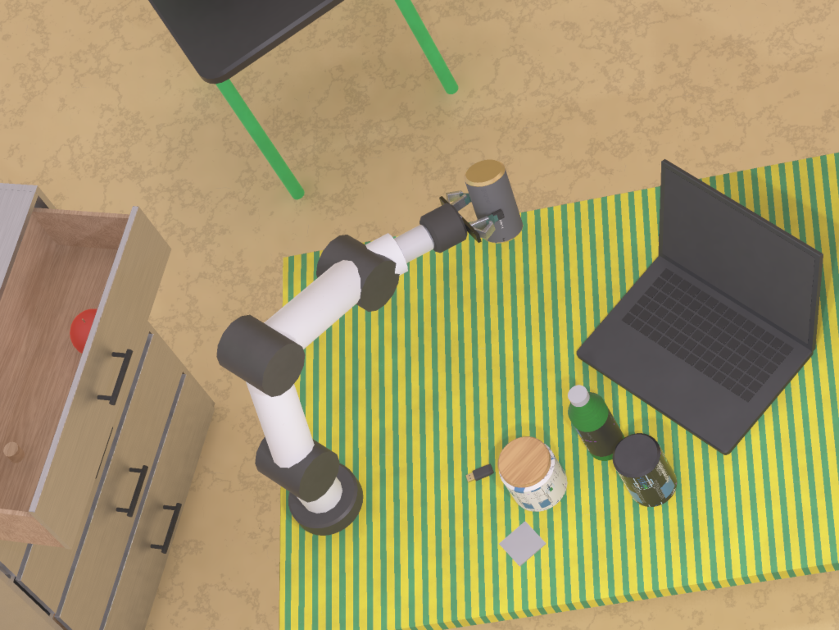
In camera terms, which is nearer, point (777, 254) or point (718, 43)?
point (777, 254)

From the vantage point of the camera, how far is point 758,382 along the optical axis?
437.4cm

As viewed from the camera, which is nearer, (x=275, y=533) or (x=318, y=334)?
(x=318, y=334)

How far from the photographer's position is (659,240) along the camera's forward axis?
14.838 ft

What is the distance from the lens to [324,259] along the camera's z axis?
4.436 m

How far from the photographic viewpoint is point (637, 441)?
4.278m

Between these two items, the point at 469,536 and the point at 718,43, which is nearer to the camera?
the point at 469,536

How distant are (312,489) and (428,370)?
12.80 inches

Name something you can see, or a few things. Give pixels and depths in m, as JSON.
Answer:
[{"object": "bottle", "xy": [593, 422], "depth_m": 4.308}, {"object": "jar", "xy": [532, 474], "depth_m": 4.325}]

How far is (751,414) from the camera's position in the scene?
435.2cm

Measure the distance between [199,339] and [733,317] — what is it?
1.602 metres

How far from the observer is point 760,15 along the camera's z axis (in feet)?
18.691

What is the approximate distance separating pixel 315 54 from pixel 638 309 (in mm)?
1695

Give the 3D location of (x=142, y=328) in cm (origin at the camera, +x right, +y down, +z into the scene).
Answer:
(-47.9, 2.3, 495.1)

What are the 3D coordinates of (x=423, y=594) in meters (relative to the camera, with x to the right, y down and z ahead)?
(0.006, 0.428, 4.395)

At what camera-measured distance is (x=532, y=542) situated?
4.375 m

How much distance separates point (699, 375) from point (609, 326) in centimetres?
17.7

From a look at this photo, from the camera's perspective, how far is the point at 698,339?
4.445 m
